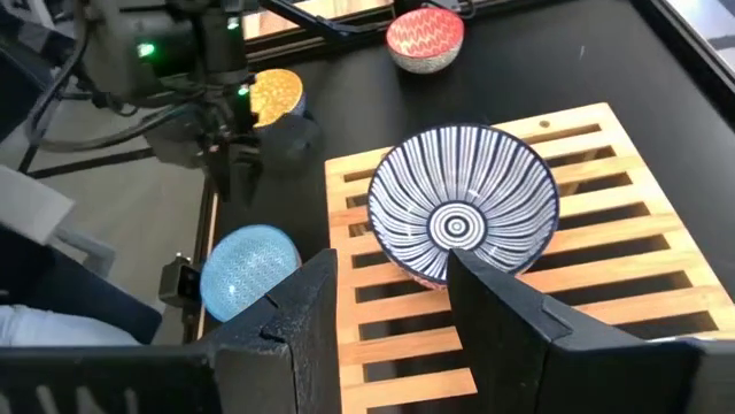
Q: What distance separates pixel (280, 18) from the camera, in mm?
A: Roughly 711 mm from the viewpoint.
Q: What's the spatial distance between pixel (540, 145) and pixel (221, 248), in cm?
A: About 37.3 cm.
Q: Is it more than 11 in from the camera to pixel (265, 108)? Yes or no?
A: yes
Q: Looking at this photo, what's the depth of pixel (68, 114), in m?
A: Estimated at 2.027 m.
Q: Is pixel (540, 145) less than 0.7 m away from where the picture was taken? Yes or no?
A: yes
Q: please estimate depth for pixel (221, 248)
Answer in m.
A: I'd estimate 0.460 m.
